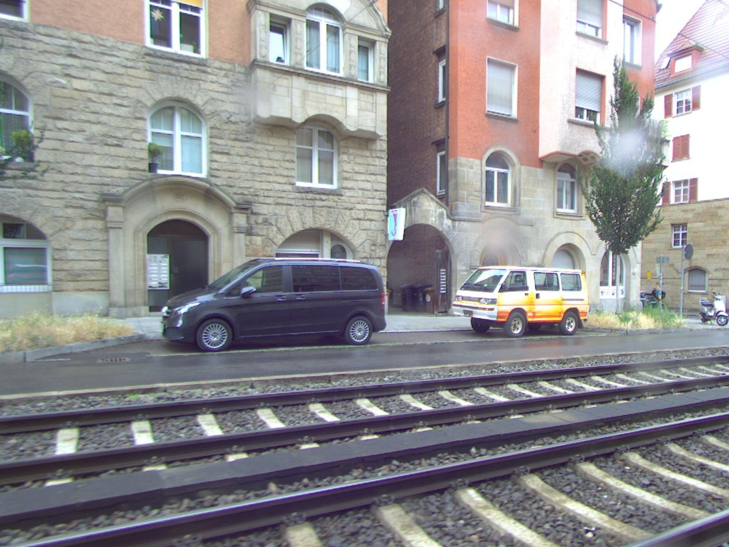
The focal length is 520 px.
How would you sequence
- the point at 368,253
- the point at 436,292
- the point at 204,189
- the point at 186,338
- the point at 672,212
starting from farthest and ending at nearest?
the point at 672,212
the point at 436,292
the point at 368,253
the point at 204,189
the point at 186,338

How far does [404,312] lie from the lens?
1852 centimetres

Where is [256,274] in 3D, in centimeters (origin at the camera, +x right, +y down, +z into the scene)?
(-225, 2, 1116)

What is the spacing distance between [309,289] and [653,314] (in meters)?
13.0

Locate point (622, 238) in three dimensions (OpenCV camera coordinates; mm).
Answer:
(9106, -1204, 17807)

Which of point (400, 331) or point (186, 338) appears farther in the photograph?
point (400, 331)

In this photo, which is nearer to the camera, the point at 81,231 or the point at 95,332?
the point at 95,332

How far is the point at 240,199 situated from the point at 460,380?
9.70m

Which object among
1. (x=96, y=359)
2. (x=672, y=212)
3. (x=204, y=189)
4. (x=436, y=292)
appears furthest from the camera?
(x=672, y=212)

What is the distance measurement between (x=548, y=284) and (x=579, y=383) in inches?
302

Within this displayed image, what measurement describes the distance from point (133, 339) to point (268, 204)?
5.98 m

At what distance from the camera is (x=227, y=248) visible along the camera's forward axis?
50.7 feet

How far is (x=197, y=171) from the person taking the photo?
50.5ft

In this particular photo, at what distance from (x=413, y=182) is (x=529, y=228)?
5046 mm

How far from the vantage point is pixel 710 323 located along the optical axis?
18.5 meters

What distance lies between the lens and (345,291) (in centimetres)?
1190

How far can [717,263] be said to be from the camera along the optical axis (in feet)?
102

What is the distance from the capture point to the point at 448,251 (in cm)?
1937

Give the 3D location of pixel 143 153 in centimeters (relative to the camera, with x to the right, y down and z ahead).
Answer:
(-589, -308, 1454)

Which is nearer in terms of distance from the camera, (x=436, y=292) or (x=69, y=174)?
(x=69, y=174)

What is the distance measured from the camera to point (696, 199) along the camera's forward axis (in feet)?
121

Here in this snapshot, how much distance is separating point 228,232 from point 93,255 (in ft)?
11.3

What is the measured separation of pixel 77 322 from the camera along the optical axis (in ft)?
34.8
